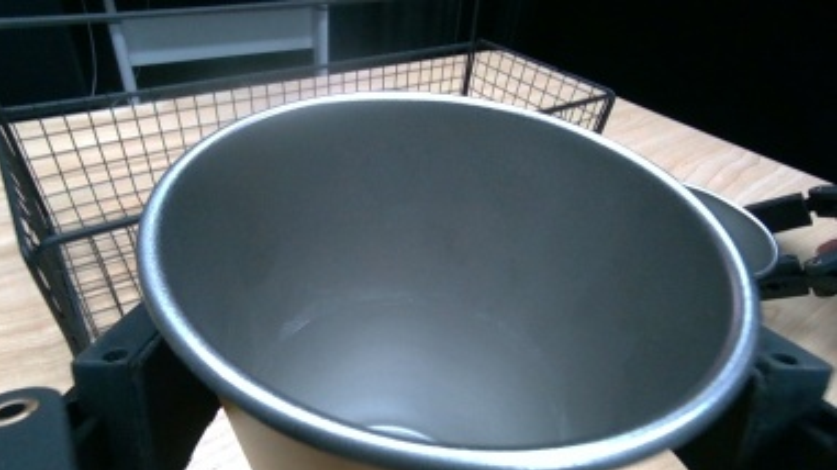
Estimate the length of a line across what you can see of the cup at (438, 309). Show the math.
Actual size ≈ 6.9 cm
Opposite edges: (148, 309), (756, 309)
Size in the image = 756 - 148 = 608 px
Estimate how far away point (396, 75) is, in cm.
56.2
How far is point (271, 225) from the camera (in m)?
0.090
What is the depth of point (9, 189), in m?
0.199
